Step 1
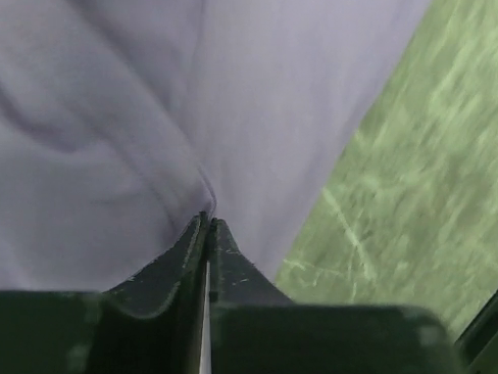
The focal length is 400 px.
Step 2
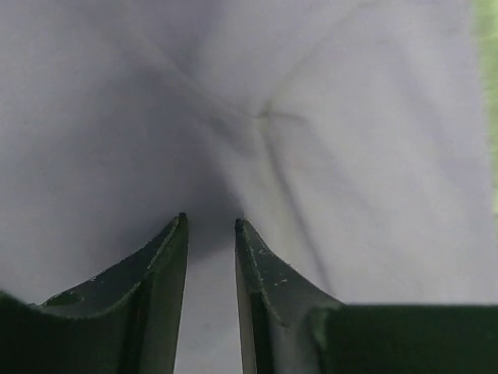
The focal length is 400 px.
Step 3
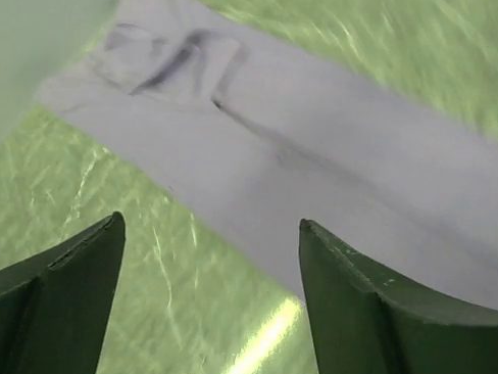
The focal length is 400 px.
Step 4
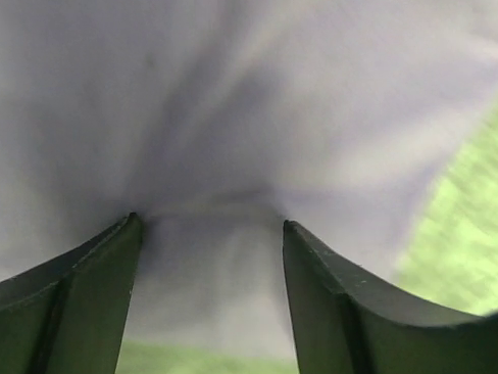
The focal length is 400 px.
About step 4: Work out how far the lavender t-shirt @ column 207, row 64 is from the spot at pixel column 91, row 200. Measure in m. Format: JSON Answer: {"estimate_m": 0.069}
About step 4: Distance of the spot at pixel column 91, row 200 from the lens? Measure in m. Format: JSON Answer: {"estimate_m": 0.153}
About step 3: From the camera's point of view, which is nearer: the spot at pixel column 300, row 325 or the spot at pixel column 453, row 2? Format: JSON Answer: {"estimate": "spot at pixel column 300, row 325"}
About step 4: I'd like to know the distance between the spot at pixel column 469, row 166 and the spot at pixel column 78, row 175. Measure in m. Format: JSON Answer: {"estimate_m": 0.200}
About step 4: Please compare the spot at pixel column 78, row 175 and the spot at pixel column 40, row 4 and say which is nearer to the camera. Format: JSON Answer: {"estimate": "spot at pixel column 40, row 4"}
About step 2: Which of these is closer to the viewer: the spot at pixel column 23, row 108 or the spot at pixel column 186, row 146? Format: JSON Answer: {"estimate": "spot at pixel column 23, row 108"}
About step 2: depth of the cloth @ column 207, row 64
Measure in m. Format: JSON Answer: {"estimate_m": 0.139}
